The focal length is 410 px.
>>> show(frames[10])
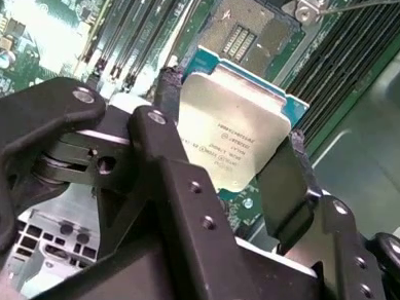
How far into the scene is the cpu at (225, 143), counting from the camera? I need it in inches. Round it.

6

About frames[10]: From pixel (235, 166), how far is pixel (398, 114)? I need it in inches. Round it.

5

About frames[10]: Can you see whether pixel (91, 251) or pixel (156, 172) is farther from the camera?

pixel (91, 251)

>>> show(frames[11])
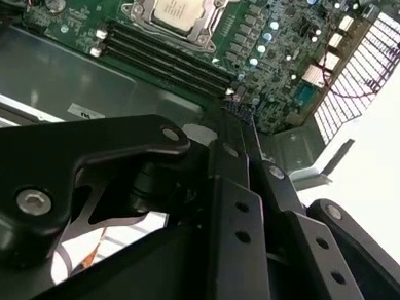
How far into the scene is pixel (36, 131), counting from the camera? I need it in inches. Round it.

4

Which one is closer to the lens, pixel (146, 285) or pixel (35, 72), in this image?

pixel (146, 285)

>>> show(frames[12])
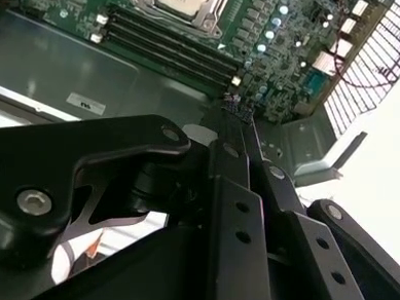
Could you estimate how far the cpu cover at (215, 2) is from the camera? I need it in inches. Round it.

15

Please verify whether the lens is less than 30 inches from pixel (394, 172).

yes

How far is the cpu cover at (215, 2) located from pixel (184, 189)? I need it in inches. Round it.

12

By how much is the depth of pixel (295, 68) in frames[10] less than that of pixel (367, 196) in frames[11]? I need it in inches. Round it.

10

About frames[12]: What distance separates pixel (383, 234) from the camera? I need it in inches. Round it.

22

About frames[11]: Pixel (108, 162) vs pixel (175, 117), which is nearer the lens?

pixel (108, 162)

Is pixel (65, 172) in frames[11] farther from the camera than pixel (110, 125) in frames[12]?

no

